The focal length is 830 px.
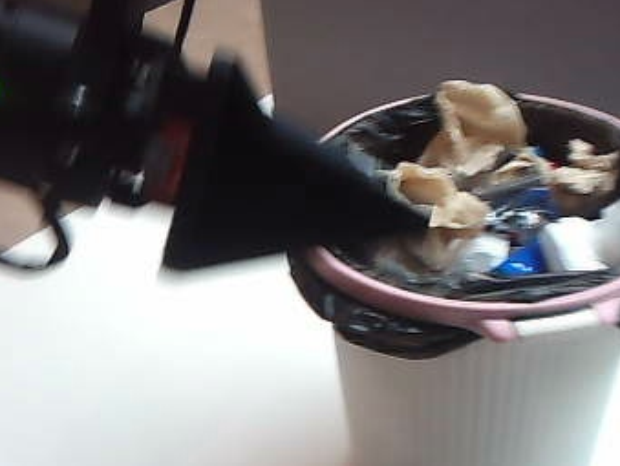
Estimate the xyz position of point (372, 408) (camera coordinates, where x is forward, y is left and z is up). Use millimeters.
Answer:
(532, -40, -114)

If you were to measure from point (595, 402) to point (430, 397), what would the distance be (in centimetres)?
11.3

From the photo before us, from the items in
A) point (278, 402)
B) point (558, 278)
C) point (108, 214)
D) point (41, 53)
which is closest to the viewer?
point (41, 53)

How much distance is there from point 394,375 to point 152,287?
456 mm

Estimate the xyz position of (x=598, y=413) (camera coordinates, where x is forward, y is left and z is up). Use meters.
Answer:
(0.530, -0.191, -0.120)

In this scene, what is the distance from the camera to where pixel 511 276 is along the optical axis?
0.46m

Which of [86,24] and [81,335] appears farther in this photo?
[81,335]

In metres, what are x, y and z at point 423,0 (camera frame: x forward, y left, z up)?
(0.876, -0.119, 0.241)

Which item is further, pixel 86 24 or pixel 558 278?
pixel 558 278

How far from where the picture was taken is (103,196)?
27.5cm

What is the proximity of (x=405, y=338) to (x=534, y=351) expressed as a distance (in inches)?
2.89

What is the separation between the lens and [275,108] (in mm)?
1093

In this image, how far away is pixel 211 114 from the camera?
0.25 meters

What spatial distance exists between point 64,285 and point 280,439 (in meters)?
0.33

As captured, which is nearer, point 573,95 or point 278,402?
point 278,402

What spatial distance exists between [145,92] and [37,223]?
7.425ft

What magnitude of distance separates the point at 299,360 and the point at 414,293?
0.36 metres

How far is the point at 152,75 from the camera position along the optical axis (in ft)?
0.87

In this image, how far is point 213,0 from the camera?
12.598 feet

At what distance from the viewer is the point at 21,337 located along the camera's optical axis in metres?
0.84

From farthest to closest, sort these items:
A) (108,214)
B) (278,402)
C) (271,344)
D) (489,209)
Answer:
1. (108,214)
2. (271,344)
3. (278,402)
4. (489,209)

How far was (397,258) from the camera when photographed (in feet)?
1.65

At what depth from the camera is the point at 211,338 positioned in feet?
2.67
